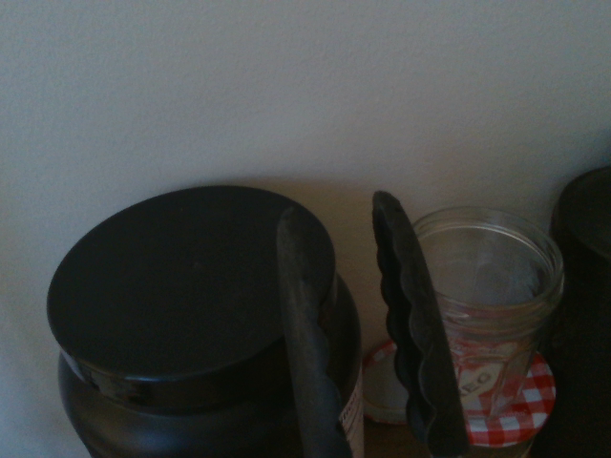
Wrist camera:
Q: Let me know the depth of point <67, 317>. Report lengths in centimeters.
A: 21.2 cm.
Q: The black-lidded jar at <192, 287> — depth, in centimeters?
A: 22.0 cm.
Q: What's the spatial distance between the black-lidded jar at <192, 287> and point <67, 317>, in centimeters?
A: 4.5 cm.
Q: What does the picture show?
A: A gripper's two dark, scalloped jaws reach toward a large black tub with a lid and an open glass jar standing on a red-and-white checked lid, against a pale wall.
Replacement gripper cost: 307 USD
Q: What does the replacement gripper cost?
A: The replacement gripper costs 307 USD.
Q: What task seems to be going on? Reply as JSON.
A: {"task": "reaching toward jars with an open gripper, possibly to pick up the glass jar"}
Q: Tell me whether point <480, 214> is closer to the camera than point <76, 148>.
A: No.
